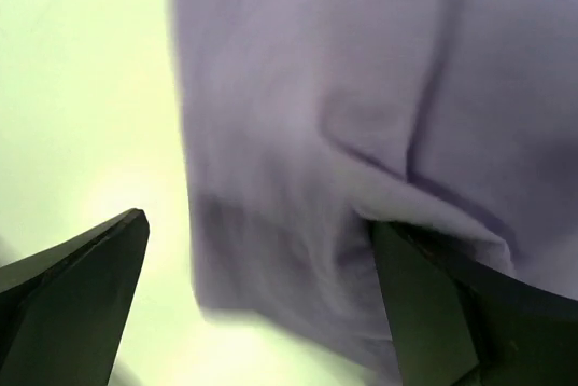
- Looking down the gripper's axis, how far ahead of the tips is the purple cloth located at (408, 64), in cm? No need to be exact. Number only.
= 2
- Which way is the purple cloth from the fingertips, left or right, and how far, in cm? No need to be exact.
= right 4
